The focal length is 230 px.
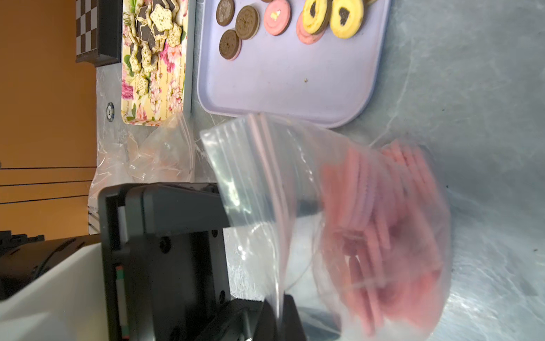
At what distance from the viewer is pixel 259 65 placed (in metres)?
0.26

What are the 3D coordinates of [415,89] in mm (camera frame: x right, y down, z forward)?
(104, -54, 167)

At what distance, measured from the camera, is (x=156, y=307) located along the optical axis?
0.10 meters

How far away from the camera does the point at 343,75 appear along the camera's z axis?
19.9cm

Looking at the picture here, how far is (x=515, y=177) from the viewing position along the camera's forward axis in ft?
0.45

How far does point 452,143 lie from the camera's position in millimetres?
155

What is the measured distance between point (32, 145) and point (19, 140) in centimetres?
2.3

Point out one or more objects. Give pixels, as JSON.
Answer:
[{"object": "pink cookies", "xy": [386, 246]}, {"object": "ziploc bag", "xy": [271, 159]}]

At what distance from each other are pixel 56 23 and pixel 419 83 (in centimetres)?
79.0

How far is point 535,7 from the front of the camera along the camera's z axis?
130mm

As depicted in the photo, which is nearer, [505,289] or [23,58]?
[505,289]

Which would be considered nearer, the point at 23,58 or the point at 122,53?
the point at 122,53

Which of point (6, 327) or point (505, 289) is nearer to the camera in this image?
point (6, 327)

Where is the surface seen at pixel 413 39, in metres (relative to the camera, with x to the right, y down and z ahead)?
(0.102, -0.088, 0.168)

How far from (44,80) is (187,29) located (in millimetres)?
493

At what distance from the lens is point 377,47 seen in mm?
178

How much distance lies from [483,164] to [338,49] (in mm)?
134

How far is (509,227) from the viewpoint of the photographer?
0.453ft
